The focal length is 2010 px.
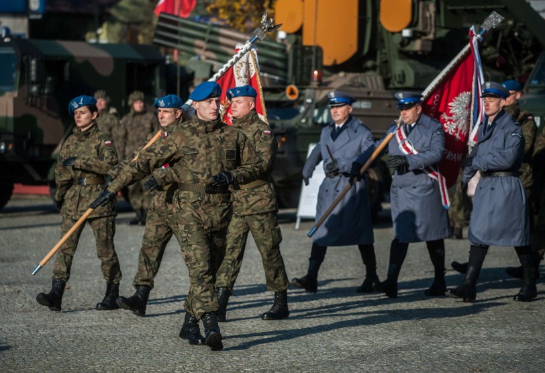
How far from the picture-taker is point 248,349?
43.9 feet

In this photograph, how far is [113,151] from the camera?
54.1 feet

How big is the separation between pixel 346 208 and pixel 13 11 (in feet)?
82.1

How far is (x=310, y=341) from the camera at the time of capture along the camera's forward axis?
45.6ft

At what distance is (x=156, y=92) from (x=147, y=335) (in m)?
19.6

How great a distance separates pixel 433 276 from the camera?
64.9ft

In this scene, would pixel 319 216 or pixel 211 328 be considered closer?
pixel 211 328

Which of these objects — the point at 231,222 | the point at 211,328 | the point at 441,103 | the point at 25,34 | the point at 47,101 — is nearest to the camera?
the point at 211,328

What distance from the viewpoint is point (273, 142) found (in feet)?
48.2

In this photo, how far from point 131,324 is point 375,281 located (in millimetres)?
3437

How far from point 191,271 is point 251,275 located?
670 cm

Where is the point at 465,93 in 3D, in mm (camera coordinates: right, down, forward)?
(1869, -897, 19496)

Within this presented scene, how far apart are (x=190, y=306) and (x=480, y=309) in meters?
3.62

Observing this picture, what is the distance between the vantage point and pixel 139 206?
28.8 meters

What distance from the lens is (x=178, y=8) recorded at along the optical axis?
4477 cm

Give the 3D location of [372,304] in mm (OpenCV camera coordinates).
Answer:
(844, 988, 16934)

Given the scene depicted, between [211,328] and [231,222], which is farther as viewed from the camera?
[231,222]

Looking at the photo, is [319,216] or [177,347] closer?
[177,347]

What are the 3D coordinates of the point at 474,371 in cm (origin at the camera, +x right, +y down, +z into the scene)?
(121, 111, 1207)

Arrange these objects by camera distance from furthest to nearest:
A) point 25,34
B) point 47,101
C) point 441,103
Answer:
point 25,34
point 47,101
point 441,103

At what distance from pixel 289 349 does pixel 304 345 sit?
0.23m

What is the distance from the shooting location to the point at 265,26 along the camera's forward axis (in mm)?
17794

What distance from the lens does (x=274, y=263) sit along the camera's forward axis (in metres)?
15.4
